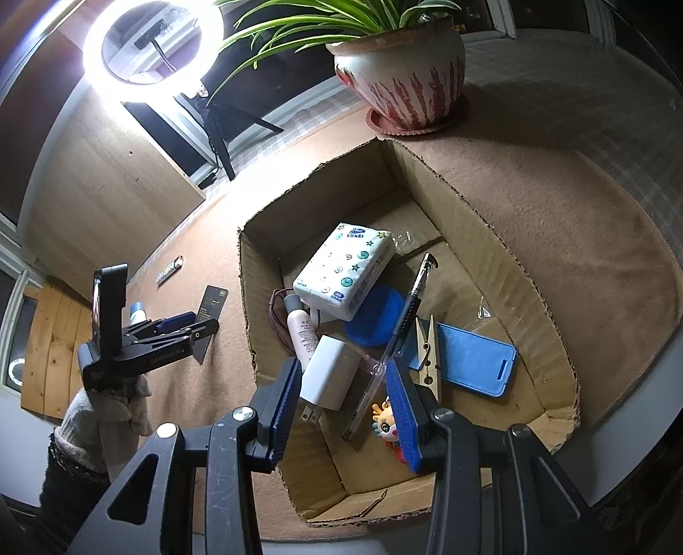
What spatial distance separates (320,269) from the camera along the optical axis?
201 millimetres

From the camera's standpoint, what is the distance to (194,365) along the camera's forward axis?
0.29 meters

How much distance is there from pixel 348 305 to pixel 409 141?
24.0 cm

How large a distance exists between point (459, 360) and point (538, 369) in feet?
0.18

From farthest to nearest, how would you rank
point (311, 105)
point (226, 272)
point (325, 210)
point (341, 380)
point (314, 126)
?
point (311, 105) > point (314, 126) > point (226, 272) > point (325, 210) > point (341, 380)

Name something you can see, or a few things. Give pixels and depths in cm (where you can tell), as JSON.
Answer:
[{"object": "white charger", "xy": [328, 371], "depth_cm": 16.9}, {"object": "cardboard box", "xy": [490, 238], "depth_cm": 13.5}, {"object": "tag", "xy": [211, 303], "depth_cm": 31.9}, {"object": "tissue pack", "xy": [343, 271], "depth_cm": 19.0}, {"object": "lit ring light", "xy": [144, 46]}]

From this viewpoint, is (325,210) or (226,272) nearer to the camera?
(325,210)

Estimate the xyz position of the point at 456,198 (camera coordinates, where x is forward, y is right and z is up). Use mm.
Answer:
(153, 75, 64)

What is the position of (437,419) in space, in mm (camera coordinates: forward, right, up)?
(73, 30, -39)

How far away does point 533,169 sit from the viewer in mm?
198

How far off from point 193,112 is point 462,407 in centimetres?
69.2

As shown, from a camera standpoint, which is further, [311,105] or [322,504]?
[311,105]

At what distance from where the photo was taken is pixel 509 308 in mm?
144

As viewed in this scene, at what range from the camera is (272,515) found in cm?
17.4

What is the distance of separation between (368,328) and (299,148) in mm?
345

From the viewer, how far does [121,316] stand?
0.18 m

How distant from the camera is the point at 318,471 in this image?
15.3 centimetres

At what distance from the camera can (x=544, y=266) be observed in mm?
166
